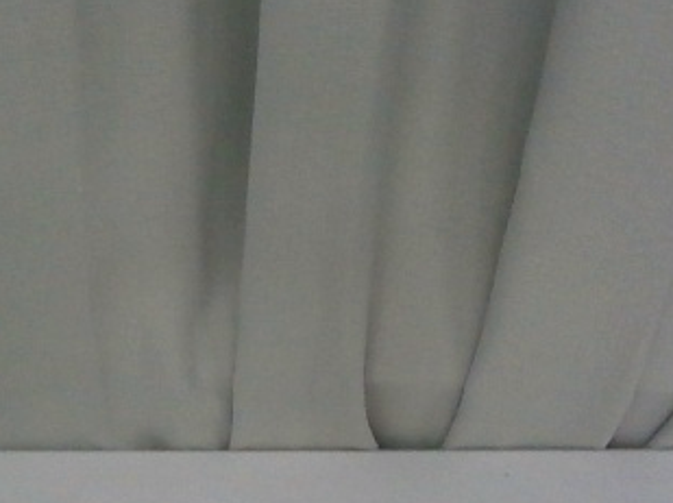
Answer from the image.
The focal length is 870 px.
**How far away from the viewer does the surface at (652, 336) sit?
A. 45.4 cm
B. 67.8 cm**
A

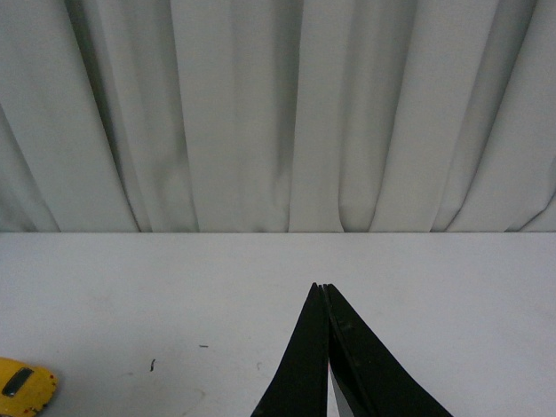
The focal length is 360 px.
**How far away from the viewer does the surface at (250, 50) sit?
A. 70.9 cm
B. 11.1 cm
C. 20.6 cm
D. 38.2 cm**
D

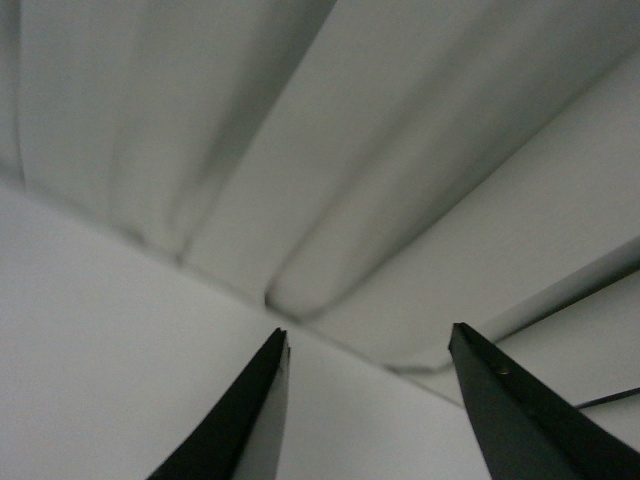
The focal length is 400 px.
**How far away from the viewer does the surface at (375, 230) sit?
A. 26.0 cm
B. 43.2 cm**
A

